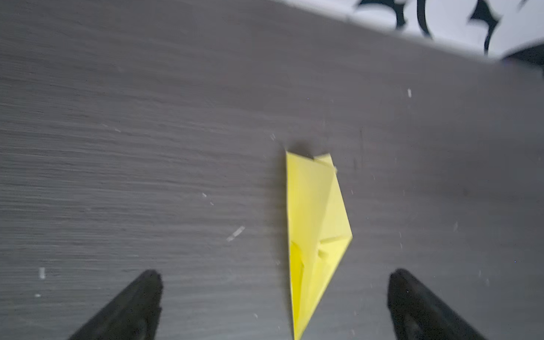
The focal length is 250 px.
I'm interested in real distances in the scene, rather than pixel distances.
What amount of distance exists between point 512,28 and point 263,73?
514 millimetres

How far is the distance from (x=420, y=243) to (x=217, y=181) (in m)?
0.302

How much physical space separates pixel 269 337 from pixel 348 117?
286mm

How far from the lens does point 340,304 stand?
325 mm

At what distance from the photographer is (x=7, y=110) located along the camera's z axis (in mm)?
255

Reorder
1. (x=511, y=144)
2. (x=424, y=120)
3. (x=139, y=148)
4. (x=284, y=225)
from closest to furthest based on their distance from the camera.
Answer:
(x=139, y=148)
(x=284, y=225)
(x=424, y=120)
(x=511, y=144)

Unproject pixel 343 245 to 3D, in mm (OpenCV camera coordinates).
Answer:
(94, 91, 336)

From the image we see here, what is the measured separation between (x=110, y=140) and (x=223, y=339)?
0.238 m

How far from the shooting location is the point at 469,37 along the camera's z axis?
487 millimetres

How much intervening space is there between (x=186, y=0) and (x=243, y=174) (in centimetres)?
24.6

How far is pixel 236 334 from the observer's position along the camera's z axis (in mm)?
287

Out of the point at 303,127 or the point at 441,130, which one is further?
the point at 441,130

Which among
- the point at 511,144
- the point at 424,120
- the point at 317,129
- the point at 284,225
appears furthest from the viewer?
the point at 511,144

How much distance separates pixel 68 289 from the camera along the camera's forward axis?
0.251m

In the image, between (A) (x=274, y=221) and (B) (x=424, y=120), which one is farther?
(B) (x=424, y=120)

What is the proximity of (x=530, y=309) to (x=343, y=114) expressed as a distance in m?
0.411

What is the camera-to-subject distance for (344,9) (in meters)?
0.413

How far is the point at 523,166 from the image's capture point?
1.530 feet

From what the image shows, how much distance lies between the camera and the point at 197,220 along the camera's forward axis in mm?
292

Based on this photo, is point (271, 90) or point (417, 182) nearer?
point (271, 90)

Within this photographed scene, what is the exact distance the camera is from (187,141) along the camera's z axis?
0.302 meters

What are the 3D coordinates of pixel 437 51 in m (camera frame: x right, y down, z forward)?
(0.317, -0.213, 0.459)

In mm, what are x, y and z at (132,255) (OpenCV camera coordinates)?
(-146, 82, 269)
